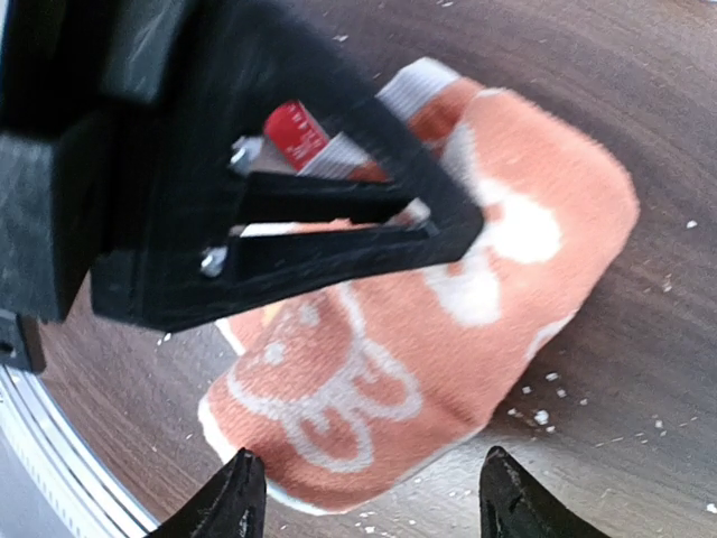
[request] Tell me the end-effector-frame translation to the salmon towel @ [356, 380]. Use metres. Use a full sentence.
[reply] To land the fingertips on the salmon towel, translate the gripper 0.004 m left, 0.022 m up and 0.013 m forward.
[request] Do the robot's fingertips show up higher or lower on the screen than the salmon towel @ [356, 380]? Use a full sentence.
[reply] The robot's fingertips are lower in the frame.
